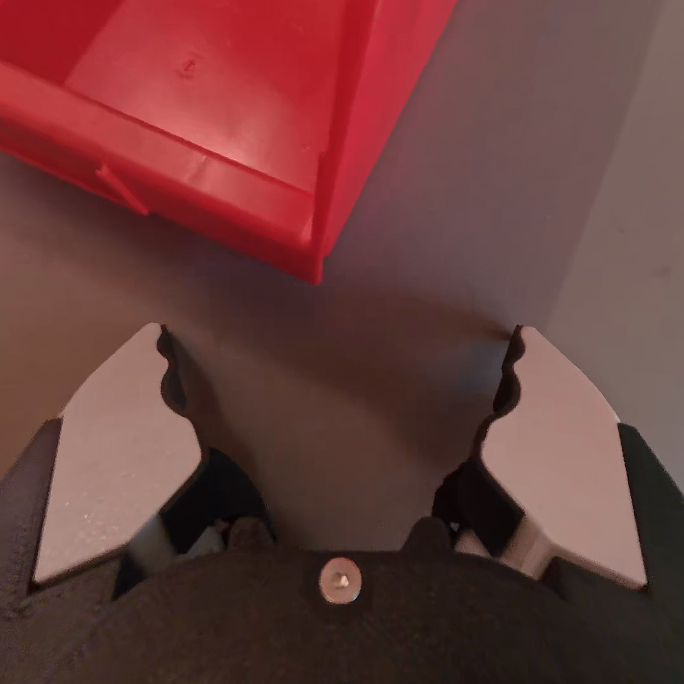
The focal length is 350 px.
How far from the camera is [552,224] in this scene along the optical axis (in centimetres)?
14.5

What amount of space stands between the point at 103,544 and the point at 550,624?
67 mm

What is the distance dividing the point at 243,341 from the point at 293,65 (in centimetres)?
12.5

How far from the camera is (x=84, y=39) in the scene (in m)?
0.15

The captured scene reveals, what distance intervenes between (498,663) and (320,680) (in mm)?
21

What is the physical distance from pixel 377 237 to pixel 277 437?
0.287 feet

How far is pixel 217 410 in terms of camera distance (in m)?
0.13

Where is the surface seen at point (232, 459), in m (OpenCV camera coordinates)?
(-0.040, 0.042, 0.129)

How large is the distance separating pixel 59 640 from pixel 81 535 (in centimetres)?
1.5

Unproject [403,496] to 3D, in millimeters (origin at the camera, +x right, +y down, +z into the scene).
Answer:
(22, 55, 128)

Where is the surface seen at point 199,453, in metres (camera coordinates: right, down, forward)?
(-0.029, 0.023, 0.073)

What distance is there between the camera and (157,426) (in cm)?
7.8

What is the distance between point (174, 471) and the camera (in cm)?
6.9

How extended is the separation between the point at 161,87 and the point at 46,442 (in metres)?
0.15

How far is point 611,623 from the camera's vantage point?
50 mm

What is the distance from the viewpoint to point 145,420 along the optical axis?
0.08m

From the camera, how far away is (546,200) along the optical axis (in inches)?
5.78

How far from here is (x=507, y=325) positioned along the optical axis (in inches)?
5.44
